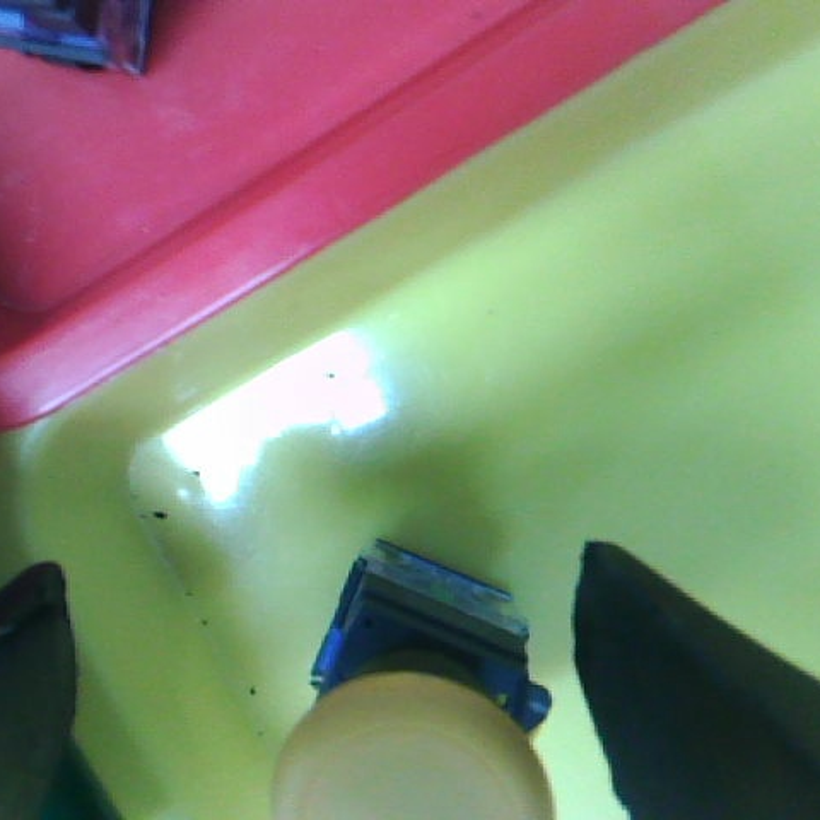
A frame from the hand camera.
distance left right from fingers to the red tray at column 11, row 222? A rough figure will do. Write numbers in words.
seven centimetres left
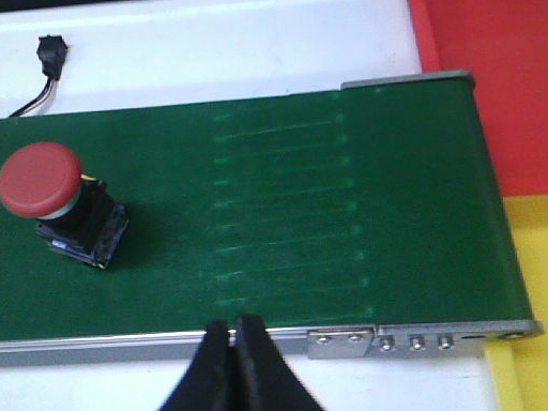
distance left right from fingers to the red button? A rough figure will do. Write numbers in words.
nine centimetres left
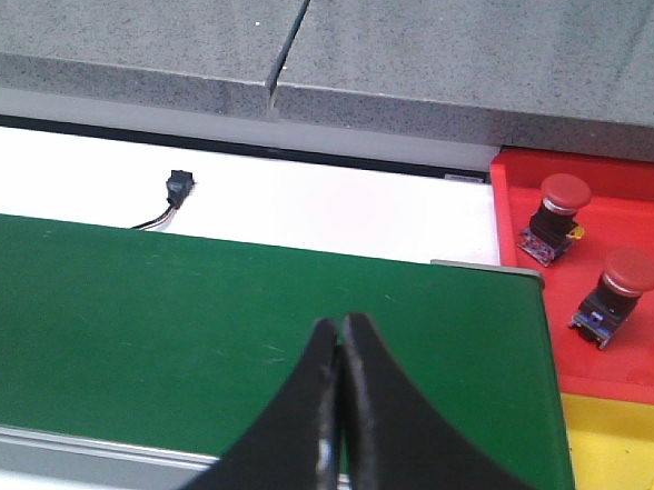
distance left right from fingers to the yellow tray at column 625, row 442? A rough figure will do. Write numbers in words.
nineteen centimetres right
